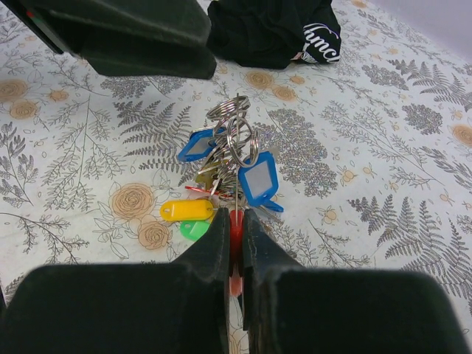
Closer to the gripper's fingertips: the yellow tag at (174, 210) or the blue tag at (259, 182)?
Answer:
The blue tag.
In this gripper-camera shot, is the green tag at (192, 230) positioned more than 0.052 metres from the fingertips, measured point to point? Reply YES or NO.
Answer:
YES.
